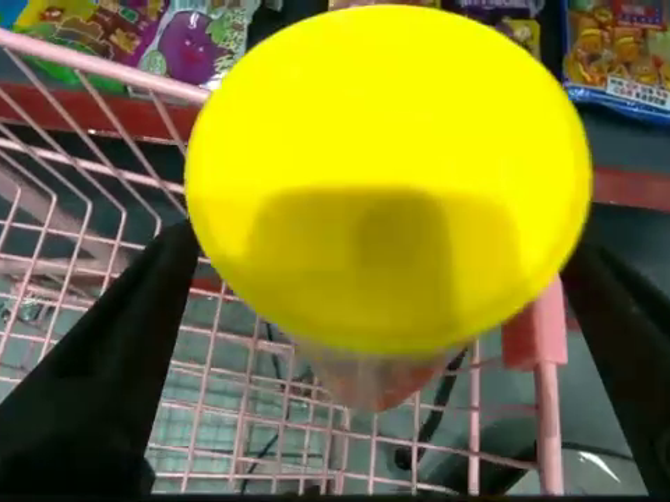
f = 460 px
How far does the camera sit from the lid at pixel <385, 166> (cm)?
7.8

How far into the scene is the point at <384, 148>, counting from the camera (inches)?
3.1

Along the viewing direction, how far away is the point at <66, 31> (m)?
0.439

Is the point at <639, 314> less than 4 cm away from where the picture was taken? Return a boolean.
False

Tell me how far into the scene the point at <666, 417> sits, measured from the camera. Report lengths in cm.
8.2

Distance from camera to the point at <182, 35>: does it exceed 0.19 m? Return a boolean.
True

